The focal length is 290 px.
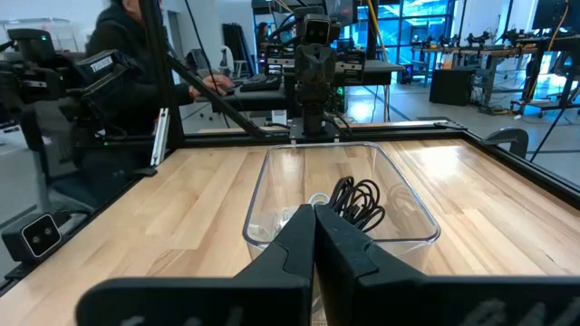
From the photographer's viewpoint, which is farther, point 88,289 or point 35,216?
point 35,216

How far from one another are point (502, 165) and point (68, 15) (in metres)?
5.44

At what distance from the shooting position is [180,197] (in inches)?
20.26

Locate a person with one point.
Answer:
(136, 45)

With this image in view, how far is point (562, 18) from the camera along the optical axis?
3352mm

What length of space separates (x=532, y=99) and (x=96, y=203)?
17.052ft

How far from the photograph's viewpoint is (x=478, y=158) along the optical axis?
1.966 feet

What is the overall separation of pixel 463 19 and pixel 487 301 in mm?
5702

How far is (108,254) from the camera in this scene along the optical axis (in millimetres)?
382

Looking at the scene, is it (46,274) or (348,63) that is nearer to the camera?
(46,274)

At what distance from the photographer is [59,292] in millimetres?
325

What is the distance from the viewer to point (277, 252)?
68 mm

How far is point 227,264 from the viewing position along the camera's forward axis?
0.35m

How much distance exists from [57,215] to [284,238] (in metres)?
0.46

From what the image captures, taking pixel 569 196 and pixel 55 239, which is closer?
pixel 55 239

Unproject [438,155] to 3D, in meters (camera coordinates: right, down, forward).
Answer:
(0.324, -0.022, 0.628)

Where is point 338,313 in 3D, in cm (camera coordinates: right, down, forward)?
(1.3, 3.9, 7.6)

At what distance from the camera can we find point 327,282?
0.277 ft
